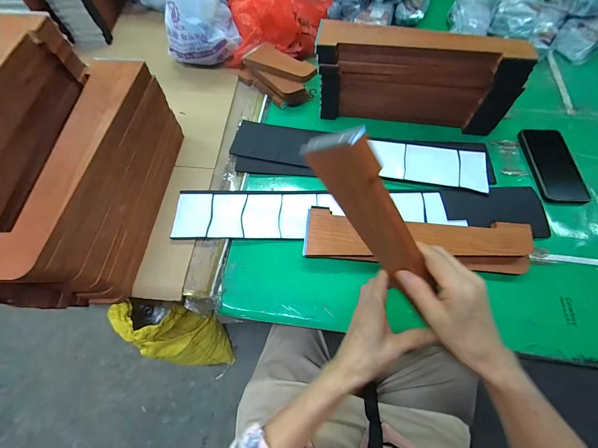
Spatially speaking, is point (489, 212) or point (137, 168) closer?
point (137, 168)

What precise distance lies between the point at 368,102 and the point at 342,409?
578 millimetres

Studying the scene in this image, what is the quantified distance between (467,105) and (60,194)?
670 mm

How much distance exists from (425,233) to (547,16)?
2.247ft

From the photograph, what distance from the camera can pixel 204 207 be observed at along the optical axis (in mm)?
491

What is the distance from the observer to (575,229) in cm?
45.7

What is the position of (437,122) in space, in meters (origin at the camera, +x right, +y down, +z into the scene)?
(0.293, -0.215, 0.565)

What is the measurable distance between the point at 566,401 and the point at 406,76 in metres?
1.221

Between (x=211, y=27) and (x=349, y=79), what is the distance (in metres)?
0.335

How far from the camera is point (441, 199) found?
48.3 centimetres

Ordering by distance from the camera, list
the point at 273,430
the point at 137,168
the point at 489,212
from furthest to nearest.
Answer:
the point at 489,212, the point at 137,168, the point at 273,430

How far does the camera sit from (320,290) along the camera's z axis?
42.6 cm

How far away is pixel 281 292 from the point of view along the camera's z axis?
16.92 inches

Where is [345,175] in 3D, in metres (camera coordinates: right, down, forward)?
(0.041, -0.043, 0.232)

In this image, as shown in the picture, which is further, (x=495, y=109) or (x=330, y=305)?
(x=495, y=109)

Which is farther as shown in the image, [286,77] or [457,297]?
[286,77]

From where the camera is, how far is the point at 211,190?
0.513m

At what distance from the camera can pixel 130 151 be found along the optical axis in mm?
412

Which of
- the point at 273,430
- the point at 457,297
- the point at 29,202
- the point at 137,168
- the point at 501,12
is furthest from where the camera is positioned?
the point at 501,12

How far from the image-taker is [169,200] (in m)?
0.502

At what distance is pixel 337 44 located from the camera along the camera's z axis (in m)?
0.457

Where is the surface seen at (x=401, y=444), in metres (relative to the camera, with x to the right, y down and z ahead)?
(0.153, 0.332, 0.400)

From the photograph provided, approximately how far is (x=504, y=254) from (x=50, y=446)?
1491mm
